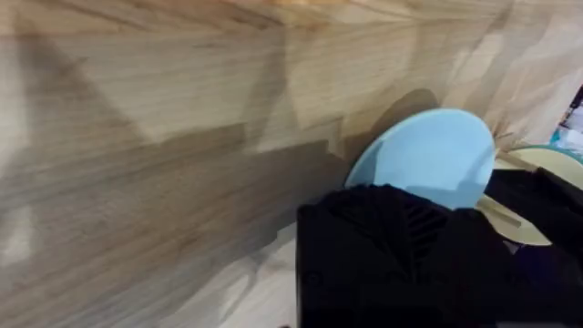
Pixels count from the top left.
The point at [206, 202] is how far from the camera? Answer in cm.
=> approx. 13.3 cm
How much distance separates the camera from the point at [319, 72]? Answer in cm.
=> approx. 14.1 cm
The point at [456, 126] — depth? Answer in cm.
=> approx. 20.5 cm
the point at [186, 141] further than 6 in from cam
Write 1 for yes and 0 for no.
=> 0
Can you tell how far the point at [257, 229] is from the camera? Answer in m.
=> approx. 0.164 m
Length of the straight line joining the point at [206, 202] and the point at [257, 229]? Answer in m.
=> approx. 0.039 m
